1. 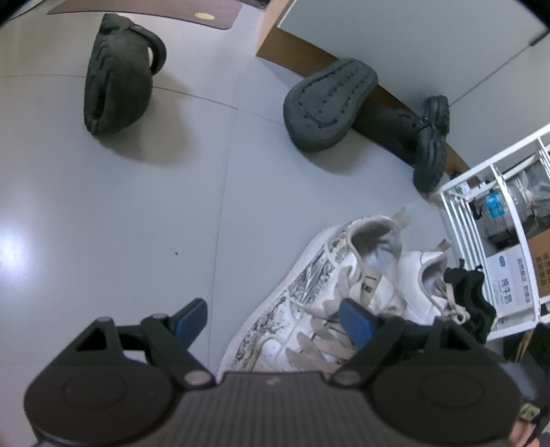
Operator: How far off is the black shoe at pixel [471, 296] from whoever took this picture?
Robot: About 382 mm from the camera.
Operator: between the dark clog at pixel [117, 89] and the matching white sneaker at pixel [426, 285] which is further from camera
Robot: the matching white sneaker
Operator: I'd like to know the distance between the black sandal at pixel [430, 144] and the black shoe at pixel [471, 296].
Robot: 355 mm or so.
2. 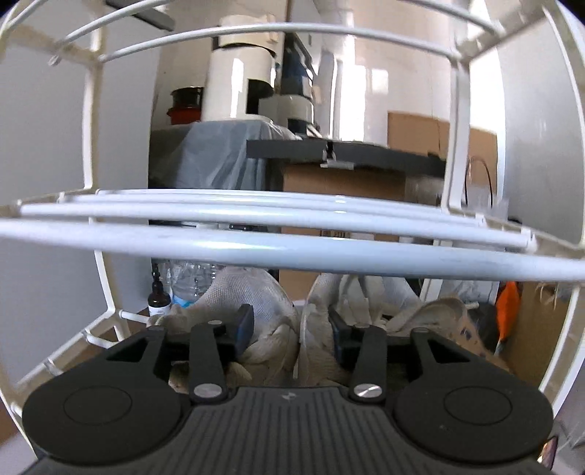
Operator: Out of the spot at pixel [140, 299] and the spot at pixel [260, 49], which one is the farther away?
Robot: Farther: the spot at pixel [260, 49]
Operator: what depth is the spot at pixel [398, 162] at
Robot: 438 mm or so.
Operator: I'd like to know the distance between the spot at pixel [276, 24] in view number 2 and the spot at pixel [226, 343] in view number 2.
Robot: It comes to 252 mm.
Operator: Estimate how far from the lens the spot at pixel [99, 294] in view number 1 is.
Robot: Around 199 mm.
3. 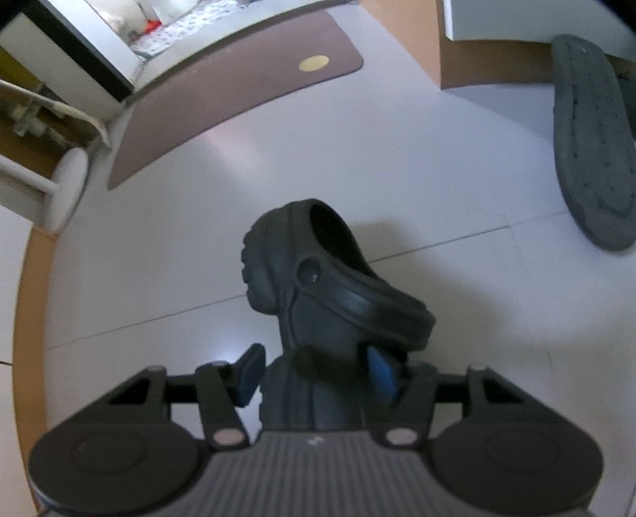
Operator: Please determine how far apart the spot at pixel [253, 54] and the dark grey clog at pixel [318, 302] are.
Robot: I get 620 mm.
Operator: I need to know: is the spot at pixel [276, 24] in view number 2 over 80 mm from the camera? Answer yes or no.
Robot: Yes
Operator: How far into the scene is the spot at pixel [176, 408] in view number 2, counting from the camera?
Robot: Estimated at 48 mm.
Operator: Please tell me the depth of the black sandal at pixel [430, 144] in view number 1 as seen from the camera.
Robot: Around 487 mm.
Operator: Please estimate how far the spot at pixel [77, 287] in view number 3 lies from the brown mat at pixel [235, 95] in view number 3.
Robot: 481 mm or so.
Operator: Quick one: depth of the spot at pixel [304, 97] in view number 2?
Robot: I'd say 1071 mm.
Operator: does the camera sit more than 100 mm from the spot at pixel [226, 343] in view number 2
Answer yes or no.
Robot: No
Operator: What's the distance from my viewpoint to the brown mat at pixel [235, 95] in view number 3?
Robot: Its depth is about 445 mm.
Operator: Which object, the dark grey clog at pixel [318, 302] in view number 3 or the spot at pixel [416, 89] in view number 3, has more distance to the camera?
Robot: the spot at pixel [416, 89] in view number 3
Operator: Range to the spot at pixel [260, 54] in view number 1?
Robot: 459 mm or so.
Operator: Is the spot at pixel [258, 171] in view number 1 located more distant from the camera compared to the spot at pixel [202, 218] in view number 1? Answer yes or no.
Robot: Yes
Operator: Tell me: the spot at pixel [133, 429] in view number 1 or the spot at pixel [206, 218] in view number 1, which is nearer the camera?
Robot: The nearer one is the spot at pixel [133, 429] in view number 1.
